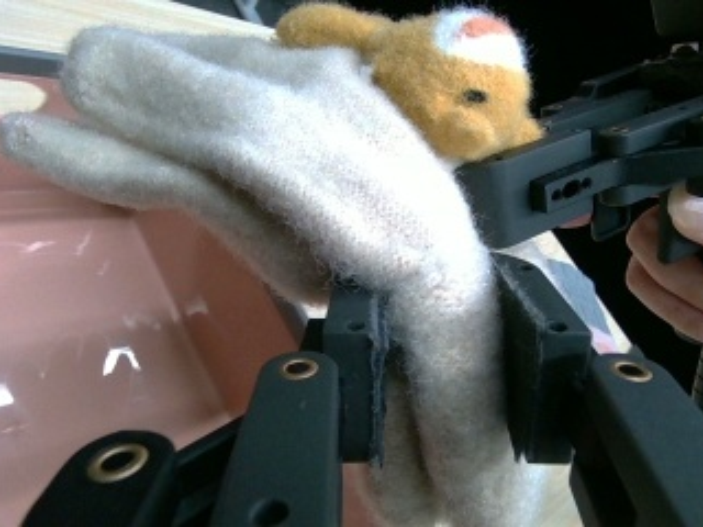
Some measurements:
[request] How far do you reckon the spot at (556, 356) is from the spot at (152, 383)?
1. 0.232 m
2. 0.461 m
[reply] 1
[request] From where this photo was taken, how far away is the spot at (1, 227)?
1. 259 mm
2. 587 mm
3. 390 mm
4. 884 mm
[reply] 1
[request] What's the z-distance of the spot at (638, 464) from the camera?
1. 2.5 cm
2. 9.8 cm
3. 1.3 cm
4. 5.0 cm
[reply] 4
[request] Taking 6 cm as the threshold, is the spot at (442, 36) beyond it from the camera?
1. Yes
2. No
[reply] 1
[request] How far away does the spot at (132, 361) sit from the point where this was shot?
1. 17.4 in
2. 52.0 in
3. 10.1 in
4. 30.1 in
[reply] 3
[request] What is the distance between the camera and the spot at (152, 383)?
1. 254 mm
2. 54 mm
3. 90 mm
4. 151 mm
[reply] 1
